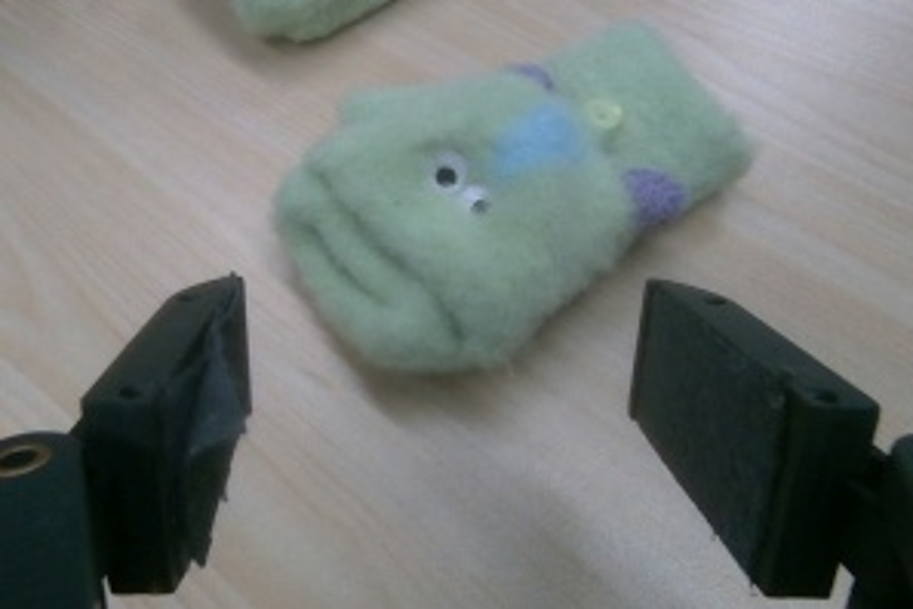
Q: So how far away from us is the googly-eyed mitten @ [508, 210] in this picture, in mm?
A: 146 mm
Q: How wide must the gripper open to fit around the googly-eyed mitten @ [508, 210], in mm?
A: 64 mm
